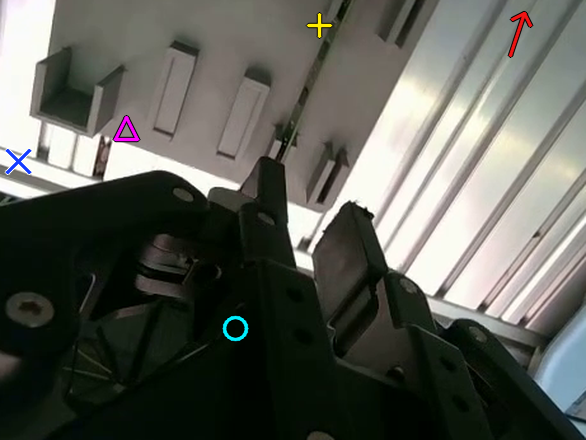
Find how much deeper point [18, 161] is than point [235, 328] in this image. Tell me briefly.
It's 26 cm deeper.
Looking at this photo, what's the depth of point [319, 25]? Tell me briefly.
Estimated at 30 cm.
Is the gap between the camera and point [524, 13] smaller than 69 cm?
Yes.
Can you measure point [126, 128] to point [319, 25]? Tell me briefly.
It comes to 14 cm.
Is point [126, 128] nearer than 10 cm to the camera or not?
No.
